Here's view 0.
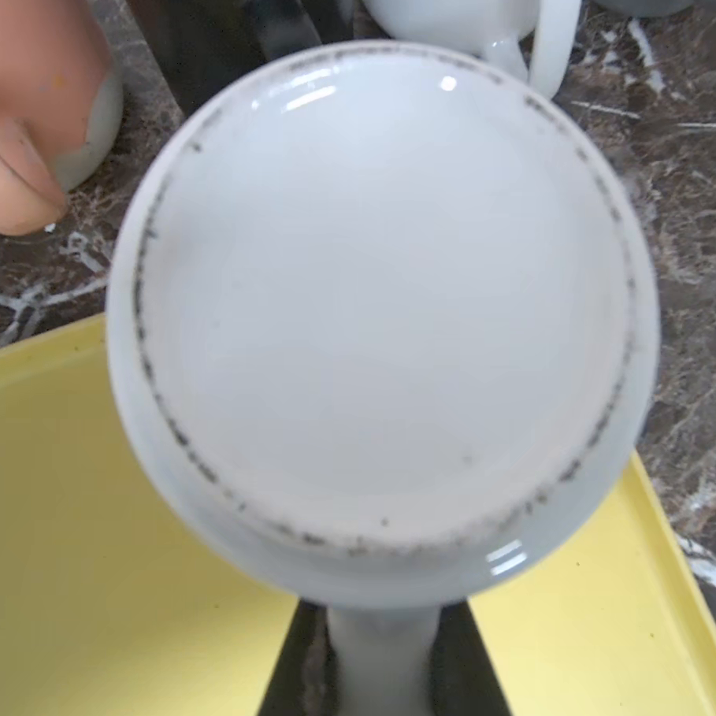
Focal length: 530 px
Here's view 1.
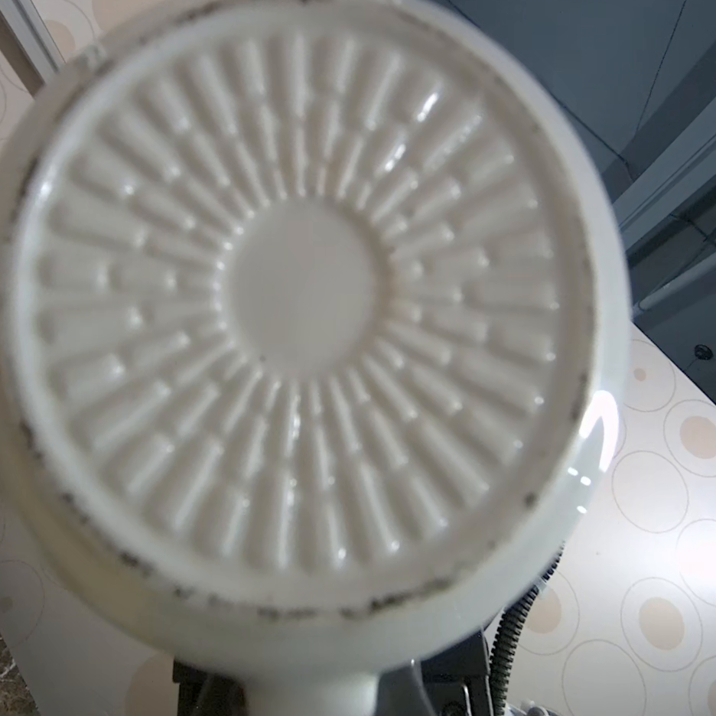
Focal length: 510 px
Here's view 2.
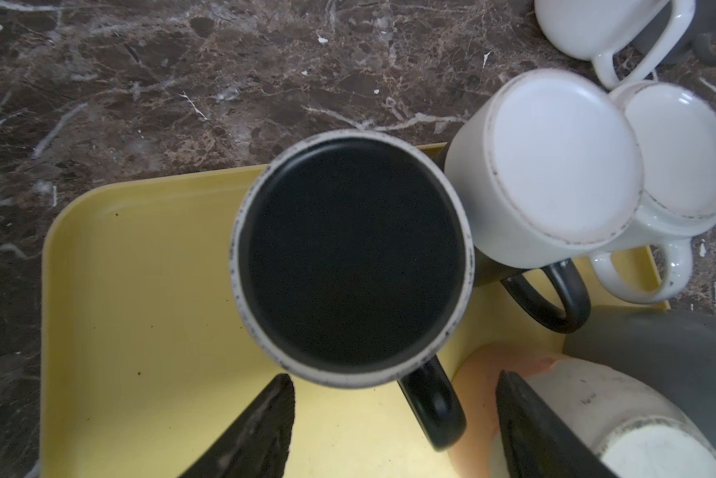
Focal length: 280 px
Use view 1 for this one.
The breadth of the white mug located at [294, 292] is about eight centimetres.
